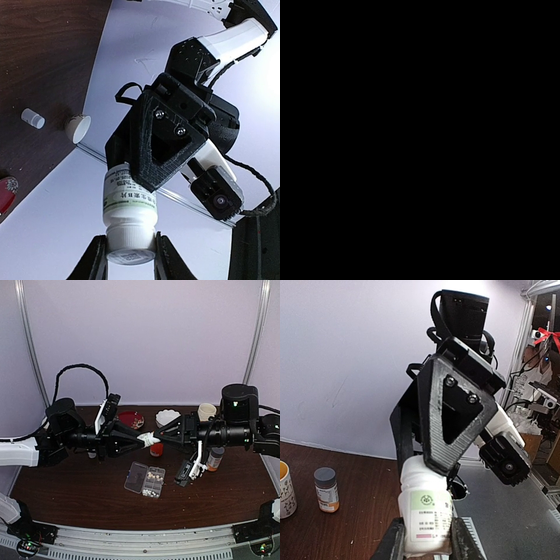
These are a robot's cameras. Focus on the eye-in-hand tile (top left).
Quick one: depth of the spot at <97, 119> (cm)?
around 86.4 cm
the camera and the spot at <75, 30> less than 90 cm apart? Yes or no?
yes
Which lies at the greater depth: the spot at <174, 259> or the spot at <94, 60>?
the spot at <94, 60>
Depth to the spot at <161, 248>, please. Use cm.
around 7.9 cm
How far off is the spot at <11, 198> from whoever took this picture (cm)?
around 51.4 cm
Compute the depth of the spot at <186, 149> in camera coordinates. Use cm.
around 13.9 cm
